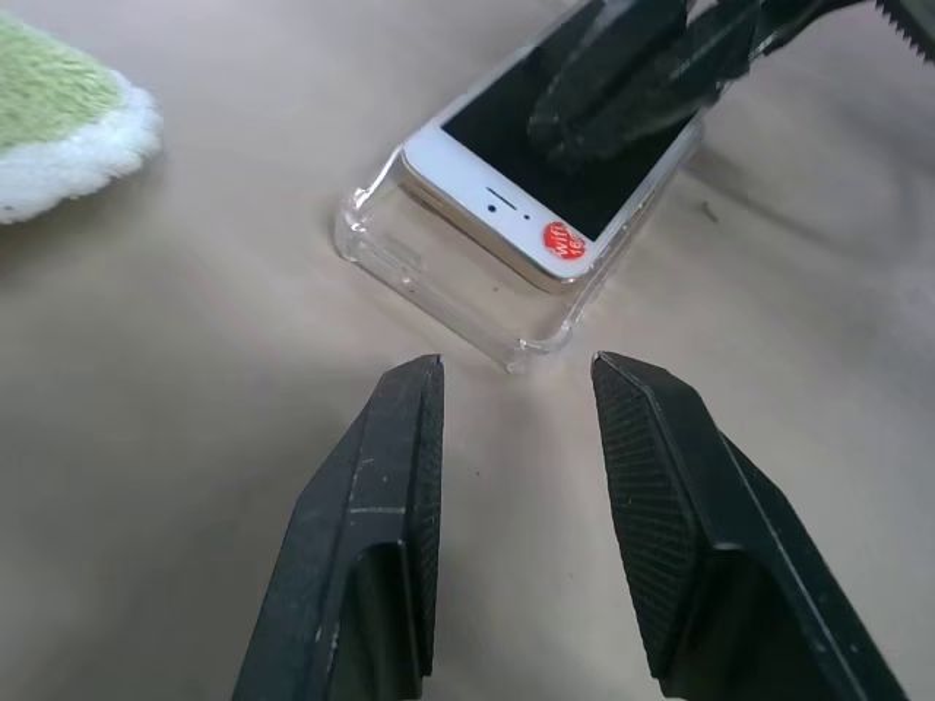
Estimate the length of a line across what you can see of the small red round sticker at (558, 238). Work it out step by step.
Actual size ~ 1.0 cm
Edge pixels: (545, 228), (579, 256)
Apparent size = sqrt((579 - 545)**2 + (256 - 228)**2) = 44 px
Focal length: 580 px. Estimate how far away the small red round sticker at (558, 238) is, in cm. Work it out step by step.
Distance = focal length * actual size / apparent size = 580 * 1.0 / 44 = 13.2 cm
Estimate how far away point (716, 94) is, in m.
0.136
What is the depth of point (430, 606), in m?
0.070
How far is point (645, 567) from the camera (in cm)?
7.4
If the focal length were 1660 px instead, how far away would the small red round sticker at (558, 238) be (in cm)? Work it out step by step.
Distance = focal length * actual size / apparent size = 1660 * 1.0 / 44 = 37.7 cm
